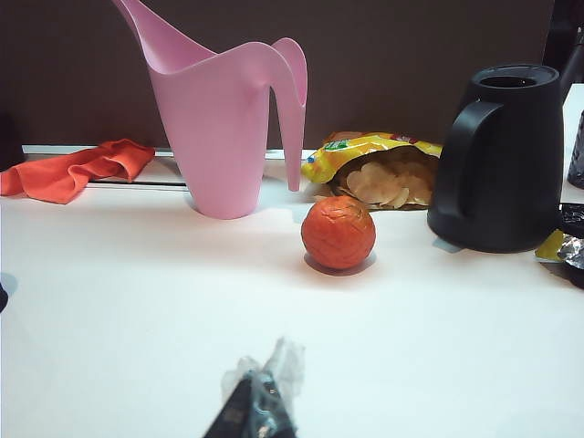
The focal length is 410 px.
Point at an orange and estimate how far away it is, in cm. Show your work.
Location: (338, 232)
Edge pixels: (322, 200), (354, 265)
Size in the image = sqrt((354 - 322)^2 + (265 - 200)^2) = 72 px
True size: about 7.1 cm
Depth = focal length * true size / size in the image = 410 * 7.1 / 72 = 40.4 cm
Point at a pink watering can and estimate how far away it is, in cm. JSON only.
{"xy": [212, 95], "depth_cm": 43.8}
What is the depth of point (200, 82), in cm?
43.0
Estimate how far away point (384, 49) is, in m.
0.606
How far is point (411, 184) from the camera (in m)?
0.553
